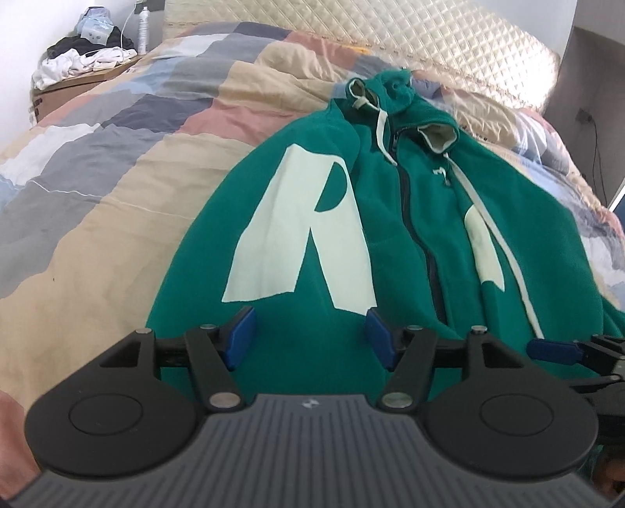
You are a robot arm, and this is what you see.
How much distance separates the camera from the surface at 482,119?
1) 0.682m 2) 0.405m 3) 0.240m

1

Camera distance of the surface at 149,220?
1) 0.137m 2) 0.269m 3) 0.529m

2

Which is closer to where the photo was taken from, the surface at 192,167 or the surface at 171,62?
1) the surface at 192,167 2) the surface at 171,62

1

what is distance of the surface at 511,289 to the camera
1) 1.023m 2) 0.641m 3) 0.252m 4) 0.402m

3

Which is nearer to the camera, would you say: the surface at 494,169 or the surface at 547,306?
1) the surface at 547,306 2) the surface at 494,169

1

Based on this photo, what's the distance between the surface at 511,289 and the surface at 482,119?
1) 0.651m 2) 1.083m

1

I'd like to know the distance between the surface at 149,220 and the surface at 547,306.
1) 0.115m 2) 0.433m 3) 0.179m 4) 0.278m

2

